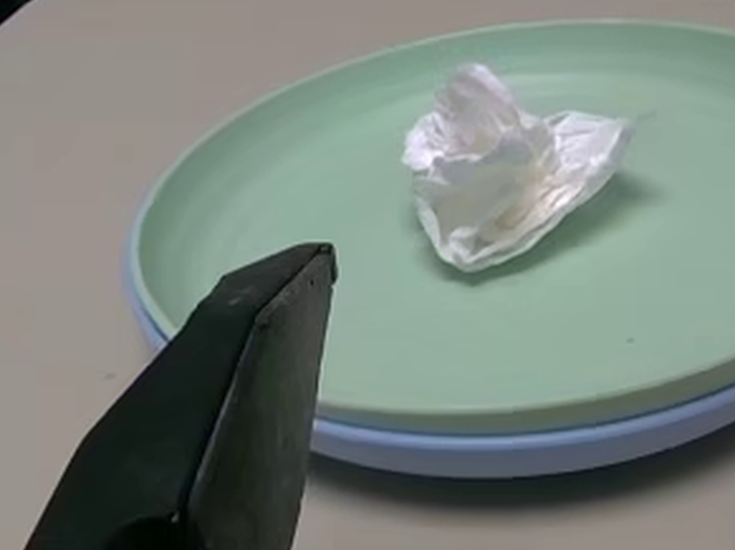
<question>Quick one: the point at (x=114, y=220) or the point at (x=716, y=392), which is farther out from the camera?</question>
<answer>The point at (x=114, y=220).</answer>
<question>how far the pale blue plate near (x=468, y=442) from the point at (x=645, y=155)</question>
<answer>About 127 millimetres.</answer>
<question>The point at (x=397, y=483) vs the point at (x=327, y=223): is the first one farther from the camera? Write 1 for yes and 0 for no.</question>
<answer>0</answer>
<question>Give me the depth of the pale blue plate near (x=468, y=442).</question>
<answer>About 189 millimetres.</answer>
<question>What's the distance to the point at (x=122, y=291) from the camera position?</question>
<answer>About 289 millimetres.</answer>
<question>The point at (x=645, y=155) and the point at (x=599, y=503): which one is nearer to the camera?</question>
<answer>The point at (x=599, y=503).</answer>
